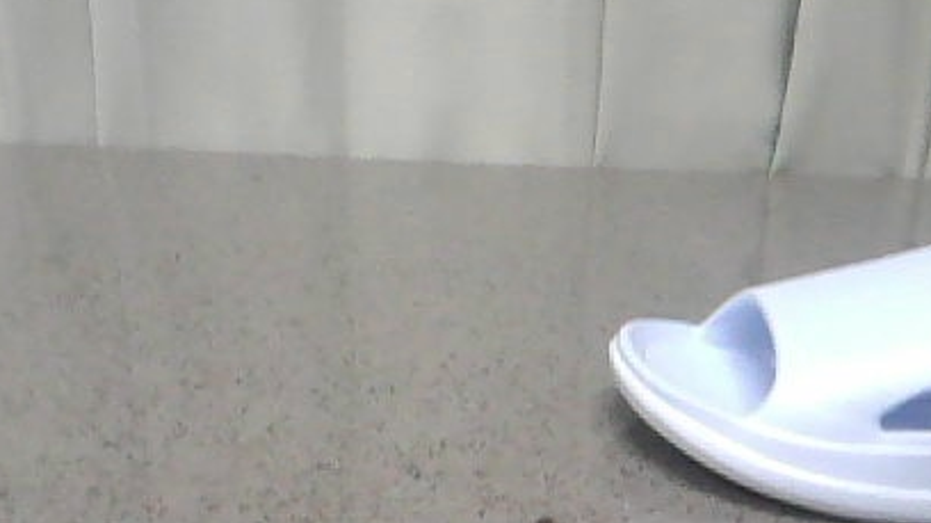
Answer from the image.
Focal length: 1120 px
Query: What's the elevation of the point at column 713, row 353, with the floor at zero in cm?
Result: 1.8
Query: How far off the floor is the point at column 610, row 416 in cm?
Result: 0.0
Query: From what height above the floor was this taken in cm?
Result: 16.1
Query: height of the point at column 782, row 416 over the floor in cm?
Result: 2.7
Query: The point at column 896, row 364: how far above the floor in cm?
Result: 4.1
